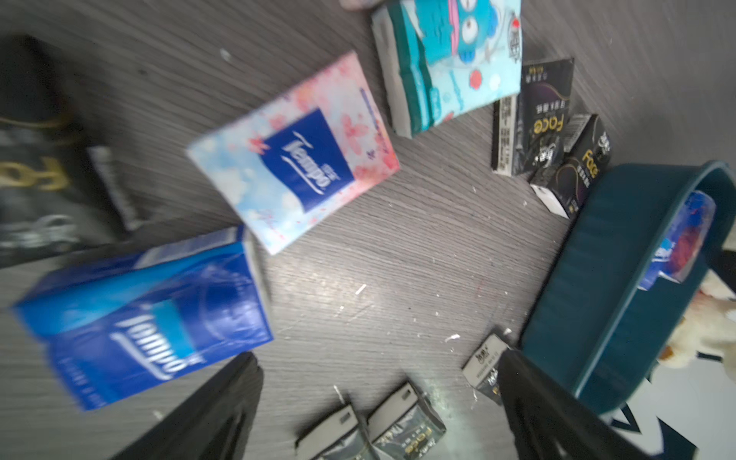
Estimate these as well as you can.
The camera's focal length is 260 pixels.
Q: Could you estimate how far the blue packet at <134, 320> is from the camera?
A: roughly 9.8cm
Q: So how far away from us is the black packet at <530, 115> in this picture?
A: roughly 16.0cm
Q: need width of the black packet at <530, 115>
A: roughly 4.8cm
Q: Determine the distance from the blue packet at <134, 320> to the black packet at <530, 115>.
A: roughly 22.1cm
